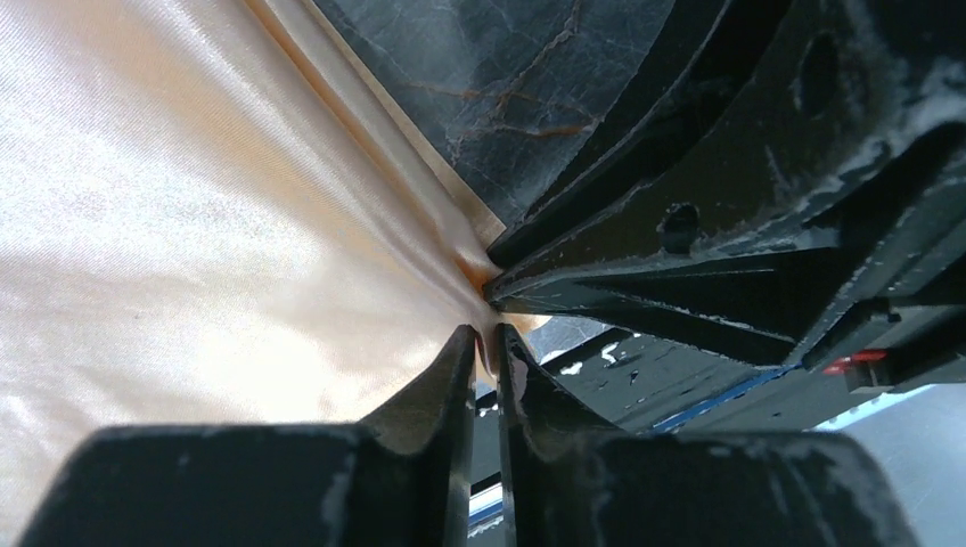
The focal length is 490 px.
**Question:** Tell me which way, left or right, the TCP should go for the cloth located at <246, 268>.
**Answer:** left

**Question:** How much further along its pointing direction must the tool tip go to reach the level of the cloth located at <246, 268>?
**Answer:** 20 mm

